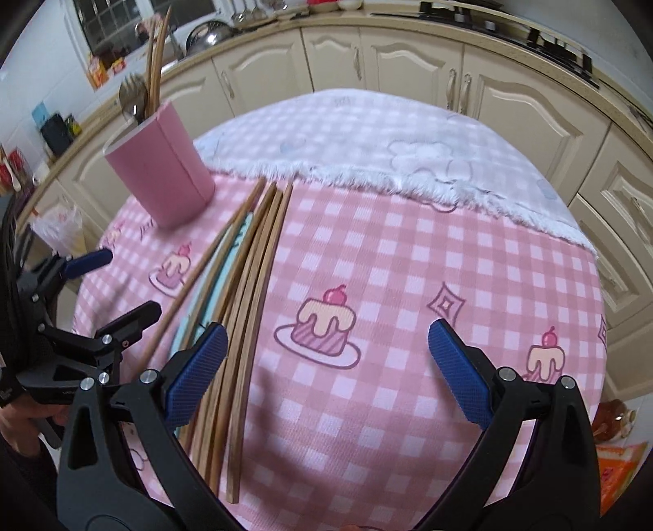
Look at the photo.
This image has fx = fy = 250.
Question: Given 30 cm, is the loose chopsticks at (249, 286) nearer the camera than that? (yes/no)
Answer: Yes.

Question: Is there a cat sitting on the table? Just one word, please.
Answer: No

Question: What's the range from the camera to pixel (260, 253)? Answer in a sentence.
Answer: Pixel (260, 253) appears at a camera distance of 18.1 cm.

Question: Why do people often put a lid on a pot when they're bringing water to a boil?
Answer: A lid traps heat and steam, so the water boils faster.

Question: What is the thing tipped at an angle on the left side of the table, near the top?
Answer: It is a pink cup with utensils standing in it.

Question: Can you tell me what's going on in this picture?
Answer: Black gripper arms with blue pads reach over a kitchen table covered in a pink checked cloth, where several wooden chopsticks lie beside a pink cup of utensils.

